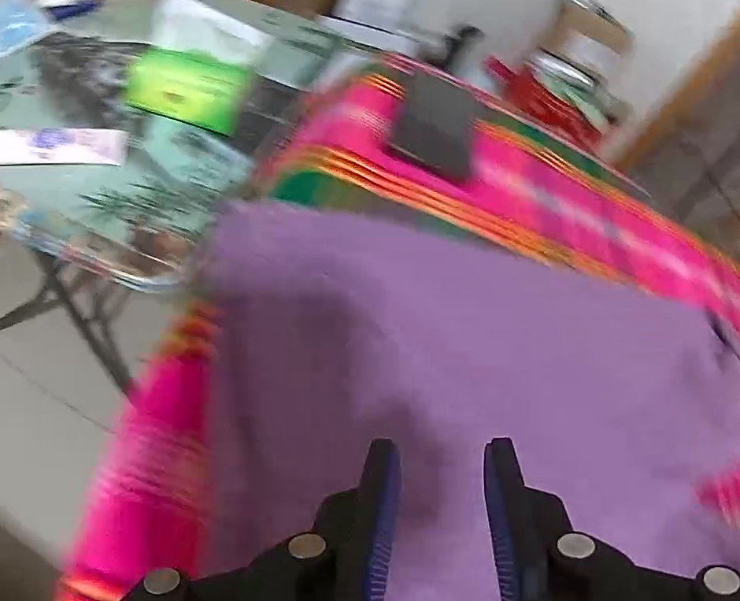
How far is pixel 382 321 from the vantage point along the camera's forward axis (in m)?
0.236

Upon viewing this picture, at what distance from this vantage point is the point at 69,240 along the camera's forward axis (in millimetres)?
351

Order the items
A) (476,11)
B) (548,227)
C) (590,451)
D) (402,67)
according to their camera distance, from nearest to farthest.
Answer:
1. (590,451)
2. (548,227)
3. (402,67)
4. (476,11)

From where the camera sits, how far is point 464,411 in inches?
8.82

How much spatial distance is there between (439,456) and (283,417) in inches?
2.78

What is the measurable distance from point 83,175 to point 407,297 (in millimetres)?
348

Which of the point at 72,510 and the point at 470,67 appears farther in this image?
the point at 470,67

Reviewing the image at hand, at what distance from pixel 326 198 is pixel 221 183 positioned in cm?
20.4

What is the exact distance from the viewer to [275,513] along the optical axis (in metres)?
0.169

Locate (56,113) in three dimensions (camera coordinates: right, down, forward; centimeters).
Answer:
(-35.2, -20.5, 42.1)

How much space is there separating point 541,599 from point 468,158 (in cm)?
34.5

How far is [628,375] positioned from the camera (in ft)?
0.937

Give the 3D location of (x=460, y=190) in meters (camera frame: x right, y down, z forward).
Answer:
(0.066, -0.083, 0.350)

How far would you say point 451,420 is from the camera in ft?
0.716

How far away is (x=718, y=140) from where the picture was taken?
1.352 meters

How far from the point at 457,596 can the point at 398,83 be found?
0.405 metres

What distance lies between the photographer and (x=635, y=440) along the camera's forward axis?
254mm

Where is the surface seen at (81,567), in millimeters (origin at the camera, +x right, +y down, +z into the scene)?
(-117, 99, 142)

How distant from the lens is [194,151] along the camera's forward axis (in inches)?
18.02

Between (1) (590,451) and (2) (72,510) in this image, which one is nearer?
(1) (590,451)

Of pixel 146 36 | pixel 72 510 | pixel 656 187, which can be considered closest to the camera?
pixel 146 36

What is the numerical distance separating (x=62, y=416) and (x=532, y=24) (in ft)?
4.793

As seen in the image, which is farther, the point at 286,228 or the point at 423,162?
the point at 423,162
